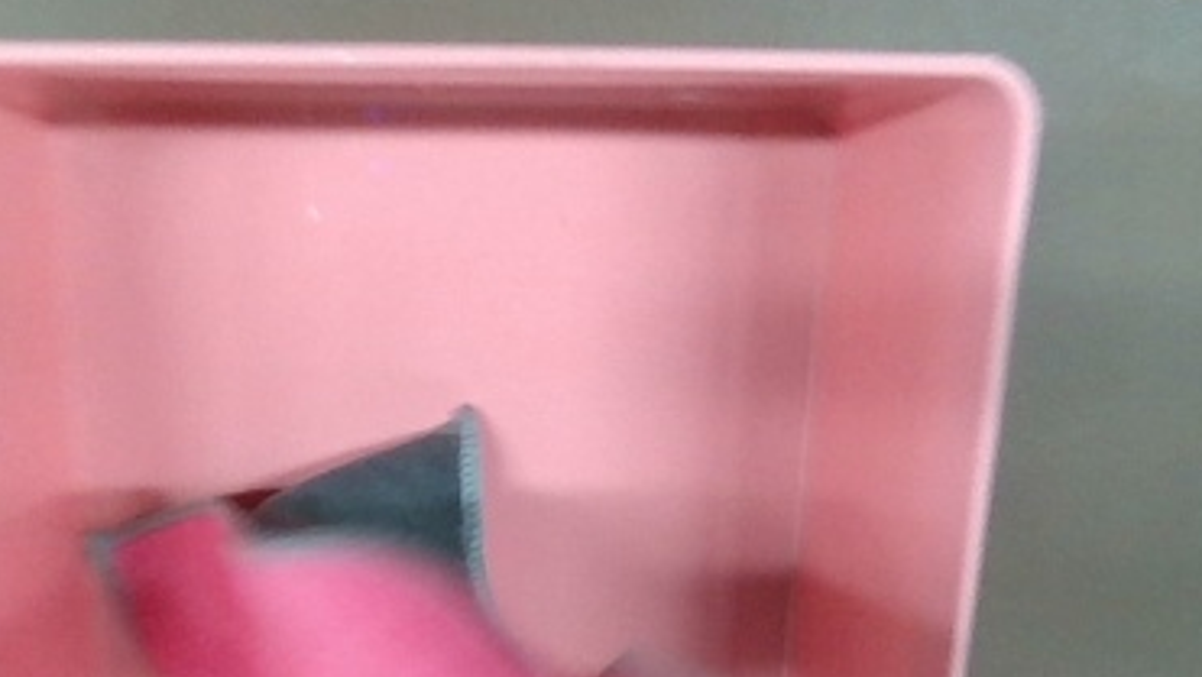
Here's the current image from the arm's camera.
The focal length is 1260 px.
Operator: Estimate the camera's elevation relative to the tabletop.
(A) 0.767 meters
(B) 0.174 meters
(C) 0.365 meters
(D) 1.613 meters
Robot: C
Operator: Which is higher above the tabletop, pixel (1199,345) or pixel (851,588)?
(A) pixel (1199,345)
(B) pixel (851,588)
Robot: B
